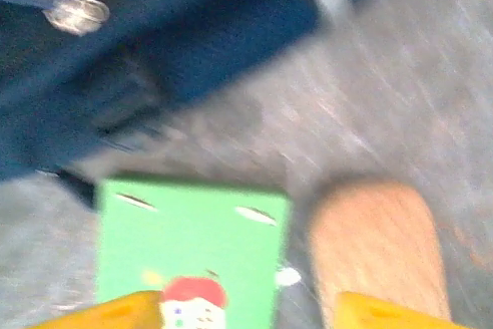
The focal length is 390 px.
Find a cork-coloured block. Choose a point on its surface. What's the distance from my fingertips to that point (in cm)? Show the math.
Where the fingertips would meet: at (251, 309), depth ~ 9.3 cm
Cork-coloured block: at (377, 245), depth ~ 17.7 cm
Forward = object depth - fingertip depth = 17.7 - 9.3 = 8.4 cm
Right of the fingertips ~ 5.8 cm
Down from the fingertips ~ 0.2 cm
Total distance = sqrt(forward**2 + right**2 + down**2) = sqrt(8.4**2 + 5.8**2 + 0.2**2) = 10.2 cm
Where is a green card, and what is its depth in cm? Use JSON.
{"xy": [189, 256], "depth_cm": 19.2}
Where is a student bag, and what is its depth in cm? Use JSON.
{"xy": [75, 54], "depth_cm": 15.1}
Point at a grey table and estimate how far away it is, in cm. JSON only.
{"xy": [487, 74], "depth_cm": 20.6}
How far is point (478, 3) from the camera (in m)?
0.202
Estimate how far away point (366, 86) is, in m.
0.204
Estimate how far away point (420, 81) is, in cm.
20.5
